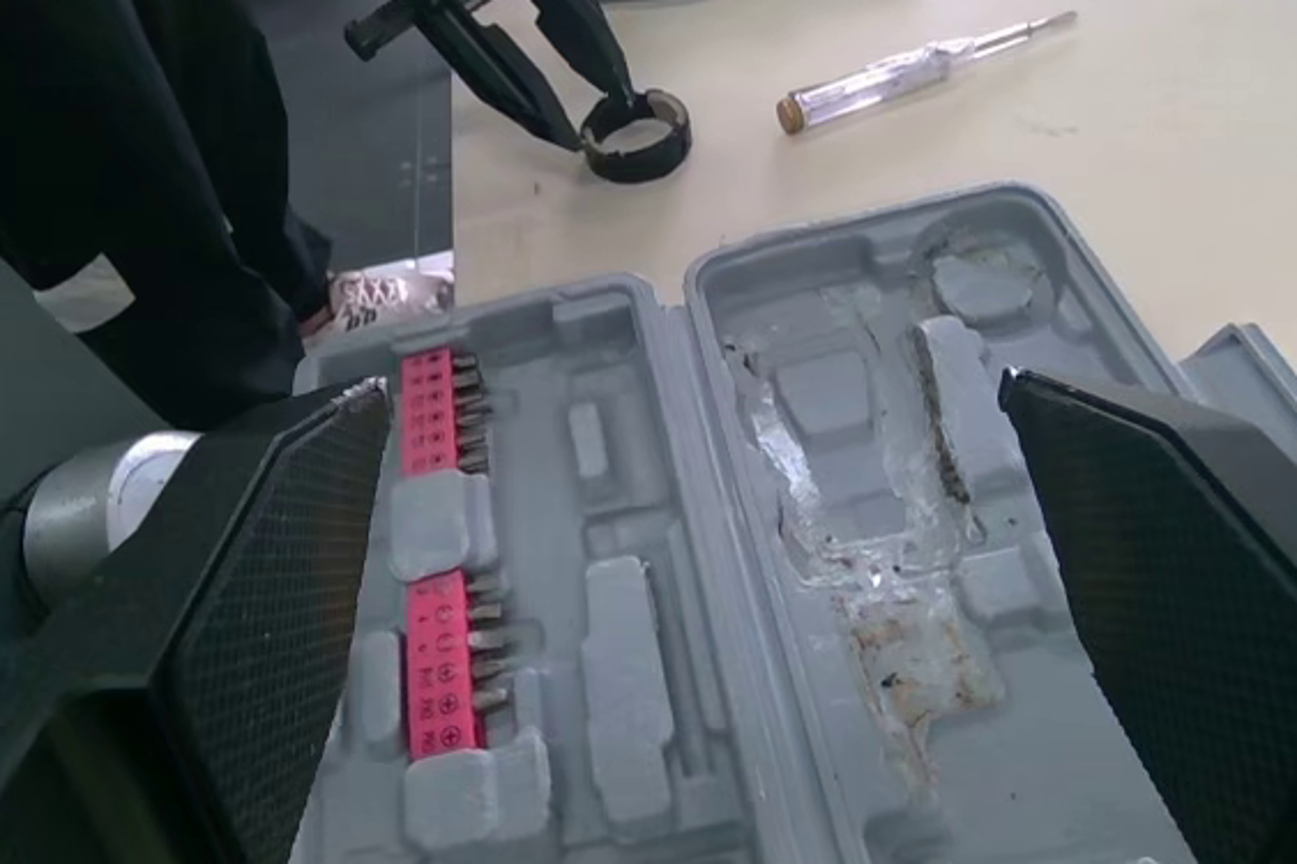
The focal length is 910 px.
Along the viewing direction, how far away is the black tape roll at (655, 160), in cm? 33.5 cm
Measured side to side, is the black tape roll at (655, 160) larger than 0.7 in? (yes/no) Yes
